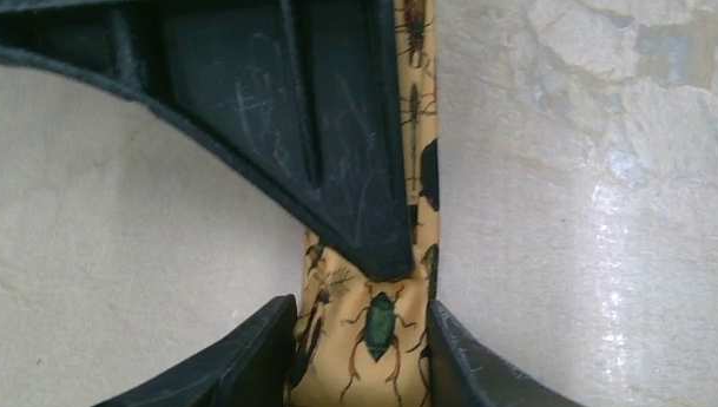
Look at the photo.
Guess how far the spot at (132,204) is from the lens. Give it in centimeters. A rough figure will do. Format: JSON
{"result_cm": 18}
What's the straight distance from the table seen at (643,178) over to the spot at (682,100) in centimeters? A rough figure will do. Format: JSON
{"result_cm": 3}
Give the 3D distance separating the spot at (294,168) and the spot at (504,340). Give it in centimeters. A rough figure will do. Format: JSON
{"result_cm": 8}
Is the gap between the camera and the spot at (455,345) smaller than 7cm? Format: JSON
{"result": false}
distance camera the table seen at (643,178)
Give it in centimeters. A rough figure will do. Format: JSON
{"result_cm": 16}
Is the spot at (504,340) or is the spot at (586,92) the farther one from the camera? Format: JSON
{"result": "spot at (586,92)"}
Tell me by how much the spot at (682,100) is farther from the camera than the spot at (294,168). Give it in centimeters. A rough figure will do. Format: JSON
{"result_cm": 3}
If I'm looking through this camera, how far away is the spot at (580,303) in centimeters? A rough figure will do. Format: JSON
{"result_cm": 15}
